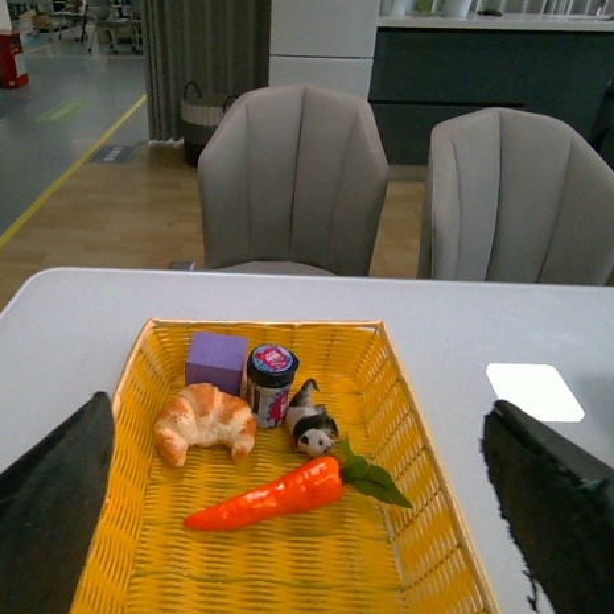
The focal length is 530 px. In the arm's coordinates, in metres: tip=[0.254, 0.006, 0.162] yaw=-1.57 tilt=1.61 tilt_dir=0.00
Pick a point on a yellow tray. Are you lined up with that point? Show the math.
Yellow tray: pixel (406, 561)
Where the gripper would land, going straight down: below the image
Gap right in the image ≈ 0.129 m
Gap up in the image ≈ 0.194 m
Image right, in the arm's axes = (cos(yaw), sin(yaw)) = (cos(-1.57), sin(-1.57)) = (0.001, -1.000)
Image up, in the arm's axes = (-sin(yaw), cos(yaw)) = (1.000, 0.001)
Move = gap right × image right + gap up × image up = 0.129 × (0.001, -1.000) + 0.194 × (1.000, 0.001) = (0.194, -0.129) m
Goal = tip + move = (0.254, 0.006) + (0.194, -0.129) = (0.448, -0.123) m
Length of the move = √(0.194² + (-0.129)²) = 0.233 m
Lined up (within 0.02 m)? 0.233 ≥ 0.02, so no
